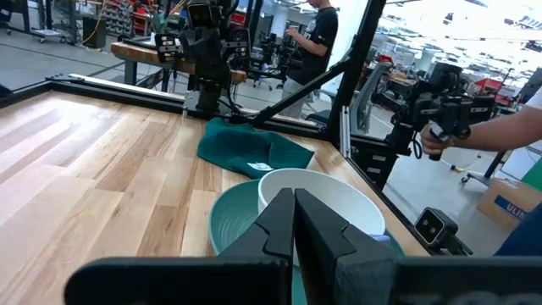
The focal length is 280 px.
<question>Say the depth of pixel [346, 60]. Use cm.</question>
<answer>74 centimetres</answer>
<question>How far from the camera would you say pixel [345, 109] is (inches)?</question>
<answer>31 inches</answer>
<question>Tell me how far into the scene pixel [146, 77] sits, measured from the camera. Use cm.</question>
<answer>214 centimetres</answer>
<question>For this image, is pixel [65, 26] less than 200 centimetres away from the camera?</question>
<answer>Nope</answer>
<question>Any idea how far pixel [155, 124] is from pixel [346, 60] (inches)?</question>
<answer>20 inches</answer>
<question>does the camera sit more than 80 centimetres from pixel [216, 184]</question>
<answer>Nope</answer>
